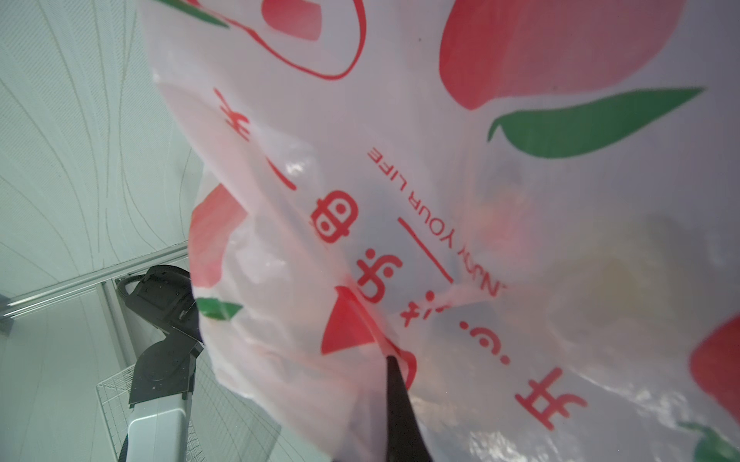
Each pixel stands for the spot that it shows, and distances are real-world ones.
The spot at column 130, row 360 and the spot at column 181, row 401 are 16 in apart.
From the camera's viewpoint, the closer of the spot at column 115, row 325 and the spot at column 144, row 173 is the spot at column 144, row 173.
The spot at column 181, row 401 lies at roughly 12 in from the camera.
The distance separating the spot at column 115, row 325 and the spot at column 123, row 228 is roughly 8 in.
